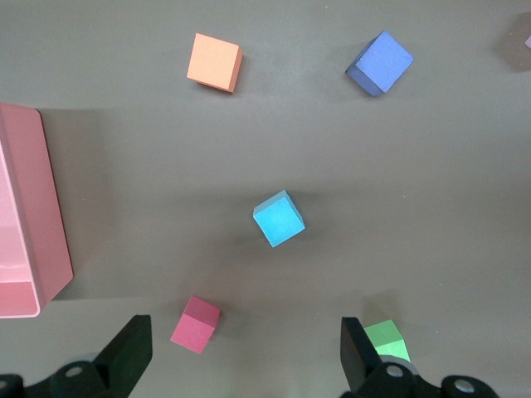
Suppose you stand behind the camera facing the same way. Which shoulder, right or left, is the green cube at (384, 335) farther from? left
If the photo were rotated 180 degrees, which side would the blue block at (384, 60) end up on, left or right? left
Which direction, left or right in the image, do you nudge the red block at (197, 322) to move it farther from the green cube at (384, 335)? left
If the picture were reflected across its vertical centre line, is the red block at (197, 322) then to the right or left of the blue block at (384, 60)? right
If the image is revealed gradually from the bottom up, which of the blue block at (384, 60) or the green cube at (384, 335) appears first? the green cube
